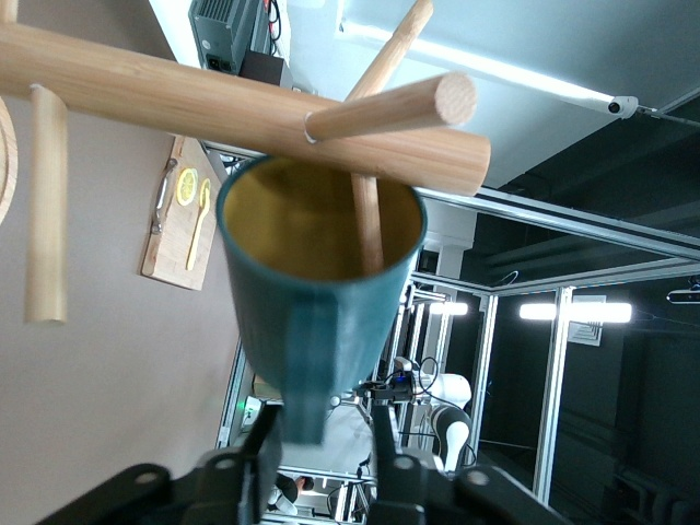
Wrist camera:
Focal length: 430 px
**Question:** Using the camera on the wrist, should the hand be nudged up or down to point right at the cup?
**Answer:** Up

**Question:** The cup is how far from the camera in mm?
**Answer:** 120 millimetres

